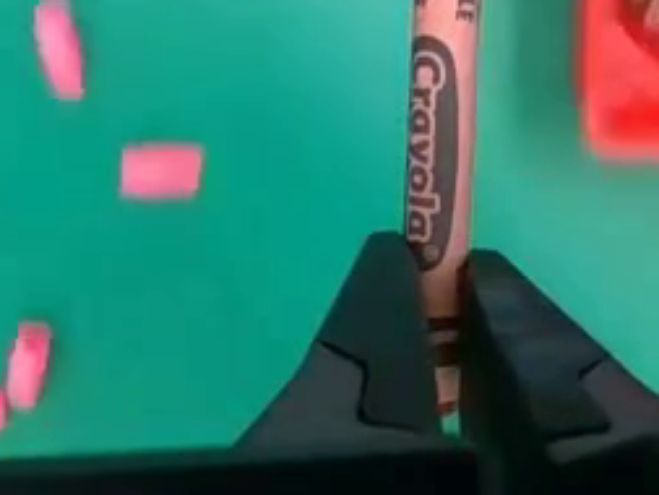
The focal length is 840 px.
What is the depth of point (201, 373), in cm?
29.6
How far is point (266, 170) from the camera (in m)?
0.294
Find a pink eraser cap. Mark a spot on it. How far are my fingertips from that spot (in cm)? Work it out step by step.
Where the fingertips would meet: pixel (444, 287), depth ≈ 10.9 cm
Pink eraser cap: pixel (29, 353), depth ≈ 28.7 cm
Ahead = object depth − fingertip depth = 28.7 − 10.9 = 17.8 cm
Right of the fingertips ≈ -12.5 cm
Down from the fingertips ≈ 5.3 cm
Distance = √(ahead² + right² + down²) = √(17.8² + (-12.5)² + 5.3²) = 22.4 cm
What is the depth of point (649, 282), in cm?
30.6
